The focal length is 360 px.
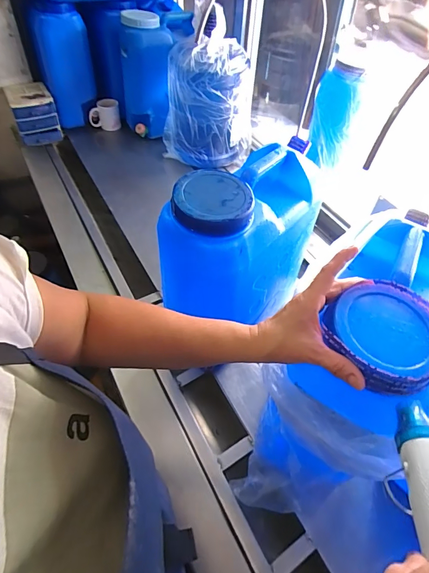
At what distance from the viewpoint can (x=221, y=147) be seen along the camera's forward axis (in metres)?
1.24

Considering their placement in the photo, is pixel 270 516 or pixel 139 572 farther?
pixel 270 516

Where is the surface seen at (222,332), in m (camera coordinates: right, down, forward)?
(0.010, 0.048, 0.419)

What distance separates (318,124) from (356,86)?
6.42 inches

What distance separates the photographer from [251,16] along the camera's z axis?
1.11 metres

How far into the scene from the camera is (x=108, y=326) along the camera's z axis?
413mm

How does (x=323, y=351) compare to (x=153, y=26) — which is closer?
(x=323, y=351)

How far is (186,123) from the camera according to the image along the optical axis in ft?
3.87

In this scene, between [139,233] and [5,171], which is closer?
[139,233]

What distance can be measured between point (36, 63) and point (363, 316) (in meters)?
1.46

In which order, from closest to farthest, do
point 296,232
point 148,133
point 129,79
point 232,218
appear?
point 232,218, point 296,232, point 129,79, point 148,133

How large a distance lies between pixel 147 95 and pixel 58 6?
0.37 m

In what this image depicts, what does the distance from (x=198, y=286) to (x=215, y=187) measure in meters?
0.16

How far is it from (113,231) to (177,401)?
24.81 inches

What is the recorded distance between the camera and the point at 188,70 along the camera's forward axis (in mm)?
1032

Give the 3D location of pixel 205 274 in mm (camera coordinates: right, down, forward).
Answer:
(-12, -22, 561)

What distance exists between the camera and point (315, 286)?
39.8cm

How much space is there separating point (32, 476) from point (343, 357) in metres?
0.28

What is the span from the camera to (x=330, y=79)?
0.98 meters

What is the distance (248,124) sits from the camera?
128.3 cm

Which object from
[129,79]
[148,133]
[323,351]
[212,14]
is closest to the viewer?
[323,351]

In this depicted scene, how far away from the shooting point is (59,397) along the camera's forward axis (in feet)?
0.92

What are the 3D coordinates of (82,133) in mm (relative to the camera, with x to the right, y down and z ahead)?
(-532, -629, 1442)
